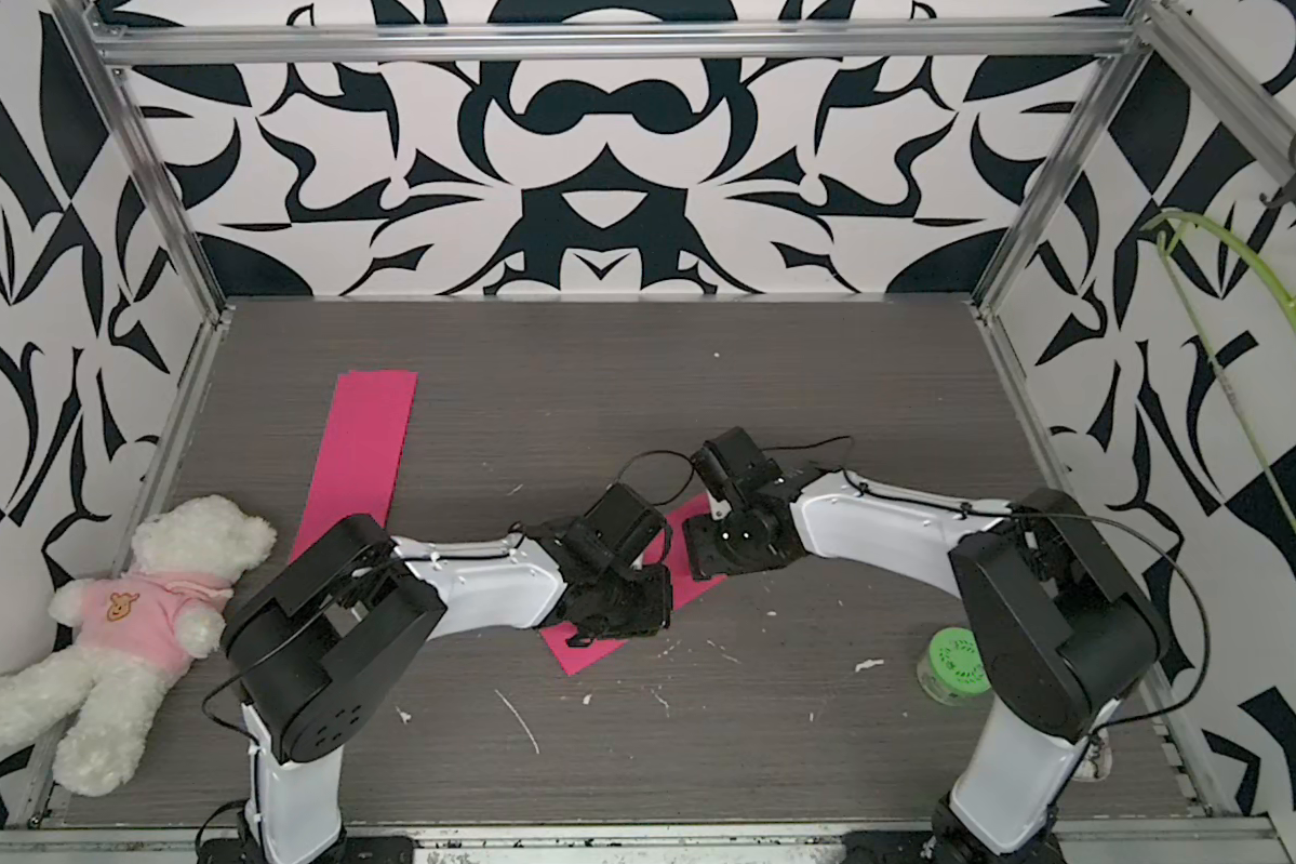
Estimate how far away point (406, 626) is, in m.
0.485
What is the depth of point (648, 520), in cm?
75.5
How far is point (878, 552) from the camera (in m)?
0.615
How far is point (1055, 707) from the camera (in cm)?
48.8
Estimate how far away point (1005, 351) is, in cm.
123.3
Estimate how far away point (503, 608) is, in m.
0.614
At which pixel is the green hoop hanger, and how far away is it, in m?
(1160, 225), 0.909 m
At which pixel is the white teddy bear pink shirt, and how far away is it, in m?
(135, 628), 0.831 m
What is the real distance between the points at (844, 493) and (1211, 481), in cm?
49.1
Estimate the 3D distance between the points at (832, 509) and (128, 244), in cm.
91.5
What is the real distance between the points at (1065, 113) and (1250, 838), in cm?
82.2
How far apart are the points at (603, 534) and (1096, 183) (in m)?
0.813
